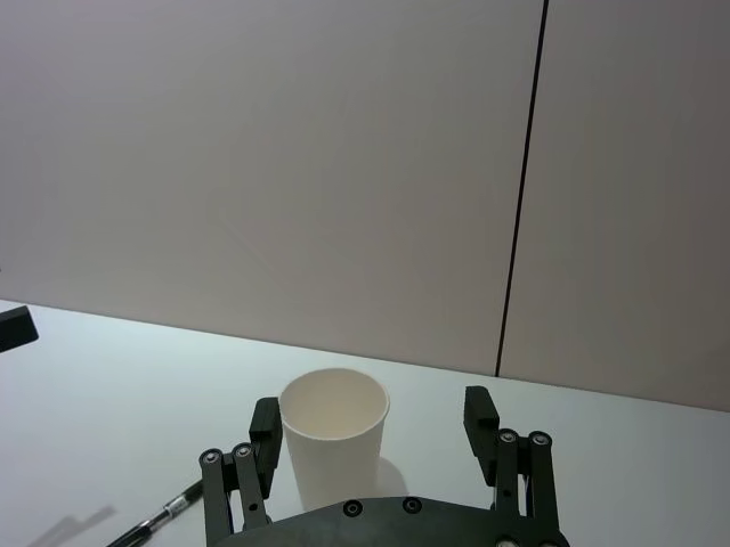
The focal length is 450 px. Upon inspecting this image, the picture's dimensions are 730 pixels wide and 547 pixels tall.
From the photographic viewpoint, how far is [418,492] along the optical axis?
0.412 m

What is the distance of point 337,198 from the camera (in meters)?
0.530

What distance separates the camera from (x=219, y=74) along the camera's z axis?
507mm

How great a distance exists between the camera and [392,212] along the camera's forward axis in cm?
51.7

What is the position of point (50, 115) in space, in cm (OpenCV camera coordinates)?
(-40.9, -20.8, 58.3)

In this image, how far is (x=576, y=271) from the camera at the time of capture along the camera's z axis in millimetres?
484

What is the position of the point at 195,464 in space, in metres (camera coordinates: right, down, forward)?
(-0.166, 0.189, 0.443)

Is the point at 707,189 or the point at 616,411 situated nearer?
the point at 707,189

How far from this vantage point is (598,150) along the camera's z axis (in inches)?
17.04

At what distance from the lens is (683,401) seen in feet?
1.669

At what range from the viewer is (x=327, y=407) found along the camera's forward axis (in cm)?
39.7

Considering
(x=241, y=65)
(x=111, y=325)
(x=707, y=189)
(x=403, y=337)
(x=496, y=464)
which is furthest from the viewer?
(x=111, y=325)

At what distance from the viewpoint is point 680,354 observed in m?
0.488

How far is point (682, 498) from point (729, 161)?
12.24 inches

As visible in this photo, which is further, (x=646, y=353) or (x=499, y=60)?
(x=646, y=353)

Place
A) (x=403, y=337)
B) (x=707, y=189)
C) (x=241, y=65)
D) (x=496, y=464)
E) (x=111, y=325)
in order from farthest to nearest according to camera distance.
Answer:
(x=111, y=325) → (x=403, y=337) → (x=241, y=65) → (x=707, y=189) → (x=496, y=464)

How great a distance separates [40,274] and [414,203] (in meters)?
0.621

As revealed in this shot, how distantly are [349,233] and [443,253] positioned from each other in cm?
11.4

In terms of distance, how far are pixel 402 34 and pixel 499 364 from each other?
39.1 centimetres

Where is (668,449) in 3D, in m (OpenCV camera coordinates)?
(0.314, 0.181, 0.457)

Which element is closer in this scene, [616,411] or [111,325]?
[616,411]

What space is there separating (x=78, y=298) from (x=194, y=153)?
350 mm

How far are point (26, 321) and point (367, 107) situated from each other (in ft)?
1.201
